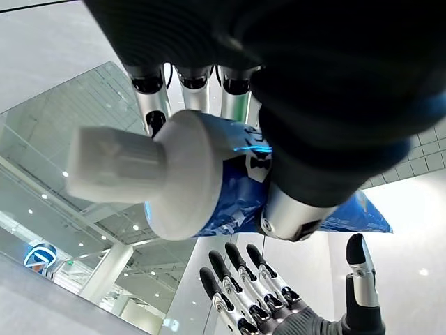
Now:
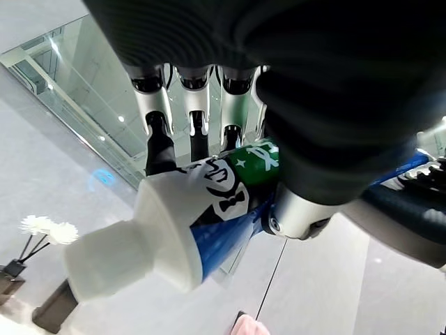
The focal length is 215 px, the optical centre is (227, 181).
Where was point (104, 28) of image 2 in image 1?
on the gripper
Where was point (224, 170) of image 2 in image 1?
moved
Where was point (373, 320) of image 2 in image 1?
out of view
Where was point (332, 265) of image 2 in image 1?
[304, 297]
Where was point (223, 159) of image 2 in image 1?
moved
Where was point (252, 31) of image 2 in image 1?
on the gripper
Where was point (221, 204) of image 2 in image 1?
moved
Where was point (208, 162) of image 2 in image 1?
moved
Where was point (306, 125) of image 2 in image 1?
on the gripper
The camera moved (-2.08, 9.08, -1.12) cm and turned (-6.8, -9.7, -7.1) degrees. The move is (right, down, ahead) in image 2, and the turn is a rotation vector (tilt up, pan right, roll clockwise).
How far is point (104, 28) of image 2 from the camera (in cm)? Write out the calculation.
Same point in image 1: it moves with the camera, so can't triangulate
Estimated depth ≈ 6.5 cm
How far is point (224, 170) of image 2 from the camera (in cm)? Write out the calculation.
Same point in image 1: it moved, so can't triangulate
Estimated depth ≈ 9.4 cm
